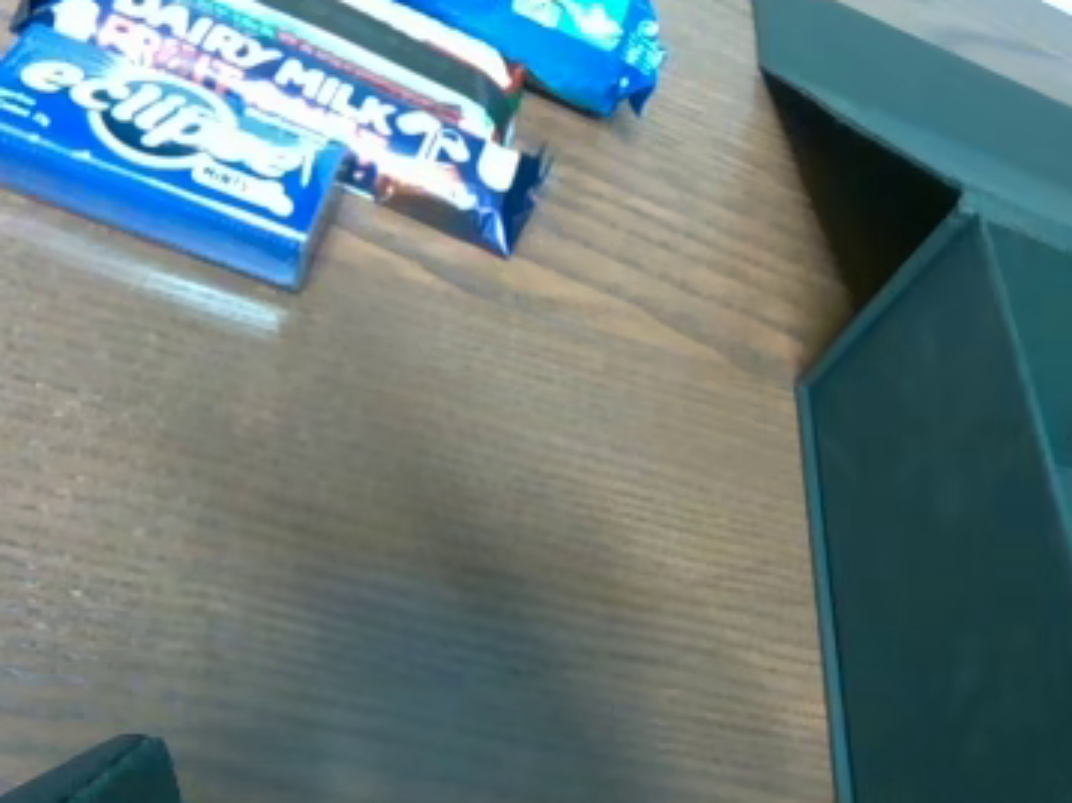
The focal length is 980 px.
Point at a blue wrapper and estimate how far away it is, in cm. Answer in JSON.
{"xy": [94, 133], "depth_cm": 22.0}
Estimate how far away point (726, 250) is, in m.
0.324
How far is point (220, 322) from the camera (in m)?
0.232
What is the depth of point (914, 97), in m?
0.433
